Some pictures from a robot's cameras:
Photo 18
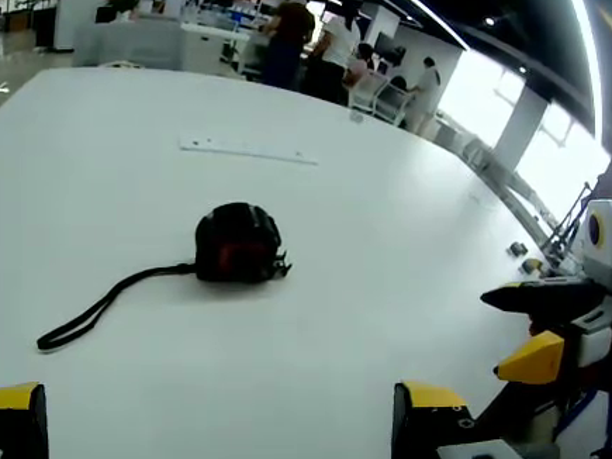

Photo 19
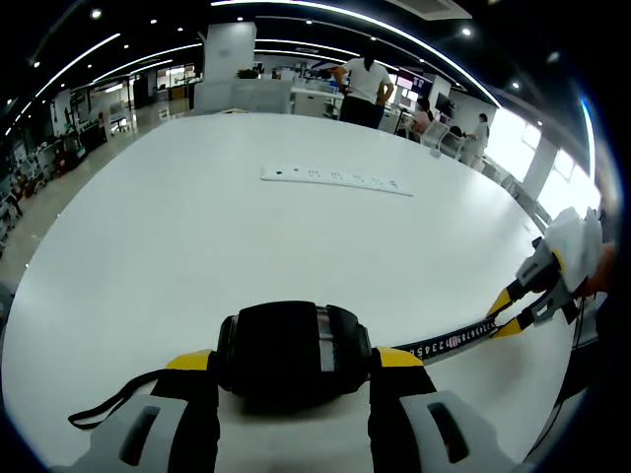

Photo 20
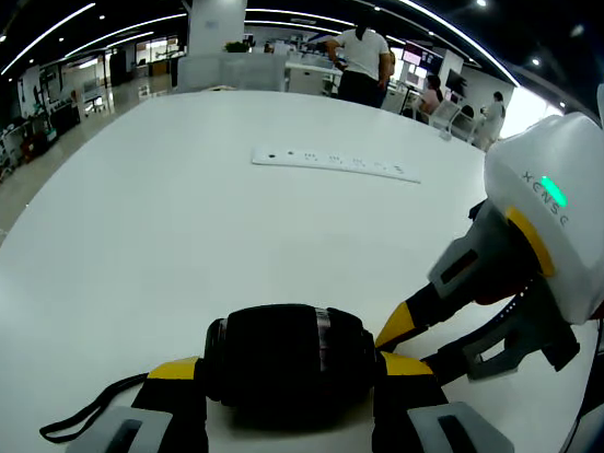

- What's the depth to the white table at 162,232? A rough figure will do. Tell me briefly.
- The camera is 21 cm from the white table at 162,232.
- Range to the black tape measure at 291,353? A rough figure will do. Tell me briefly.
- Depth: 7 cm.
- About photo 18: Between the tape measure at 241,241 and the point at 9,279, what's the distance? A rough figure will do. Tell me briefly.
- 25 cm or so.
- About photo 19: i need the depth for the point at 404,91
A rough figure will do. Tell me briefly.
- 261 cm or so.
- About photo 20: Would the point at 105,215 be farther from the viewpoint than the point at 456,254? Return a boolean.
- true
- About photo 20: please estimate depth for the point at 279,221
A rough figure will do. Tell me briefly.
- That's 24 cm.
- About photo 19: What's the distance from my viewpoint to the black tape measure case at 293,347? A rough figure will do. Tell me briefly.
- Close to 8 cm.
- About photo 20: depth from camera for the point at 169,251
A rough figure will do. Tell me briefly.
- It's about 19 cm away.
